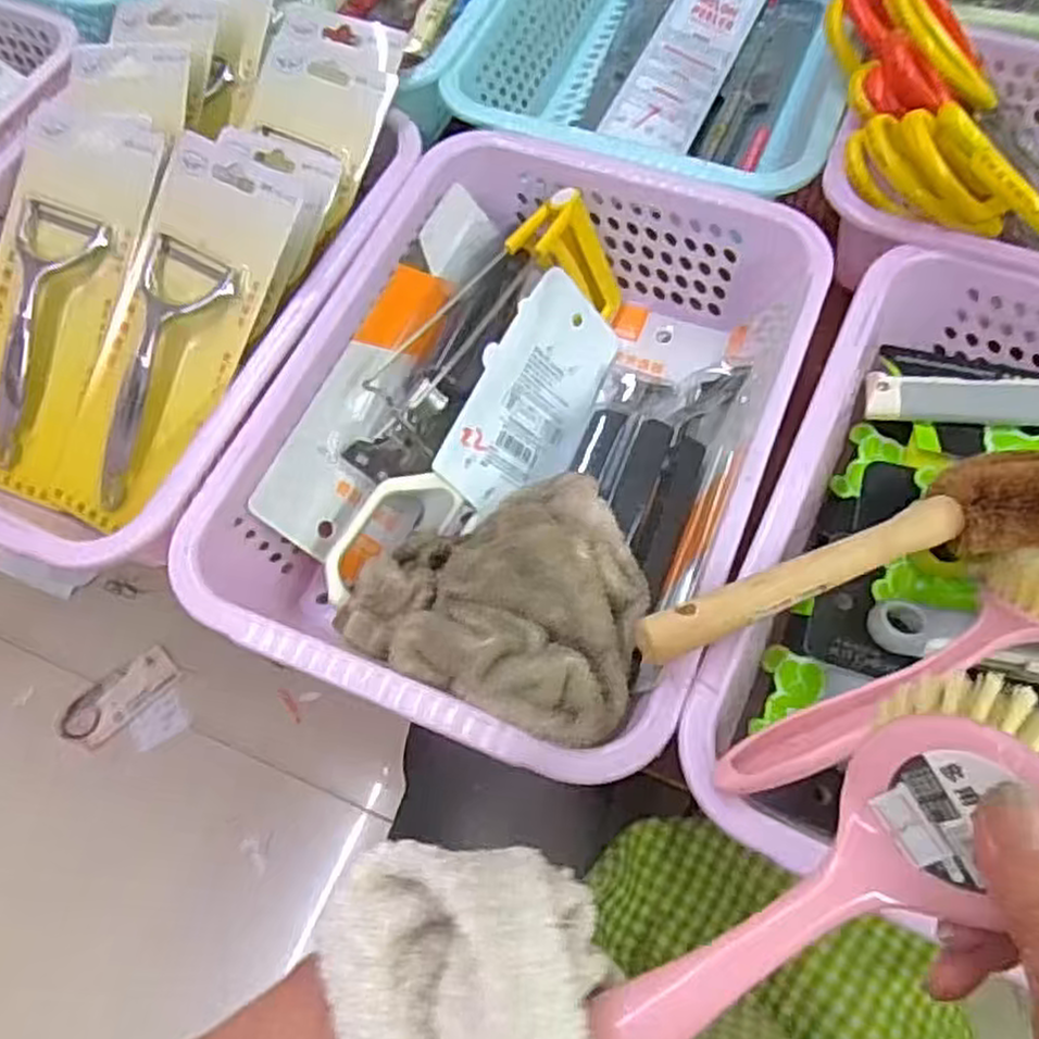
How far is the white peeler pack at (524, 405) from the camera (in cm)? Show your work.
Edges: (582, 294), (477, 515)
Real span ≈ 14.4 cm
Span in the image = √((582 - 477)² + (515 - 294)²) = 245 px
Focal length ≈ 810 px
Distance from the camera = focal length × real span / span in the image = 810 × 14.4 / 245 = 47.6 cm
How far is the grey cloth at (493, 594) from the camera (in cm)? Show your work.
Edges: (337, 612), (648, 610)
Real span ≈ 14.4 cm
Span in the image = √((648 - 337)² + (612 - 610)²) = 311 px
Distance from the camera = focal length × real span / span in the image = 810 × 14.4 / 311 = 37.5 cm
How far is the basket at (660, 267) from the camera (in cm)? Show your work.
Edges: (599, 154), (395, 711)
Real span ≈ 32.7 cm
Span in the image = √((599 - 395)² + (711 - 154)²) = 593 px
Distance from the camera = focal length × real span / span in the image = 810 × 32.7 / 593 = 44.7 cm
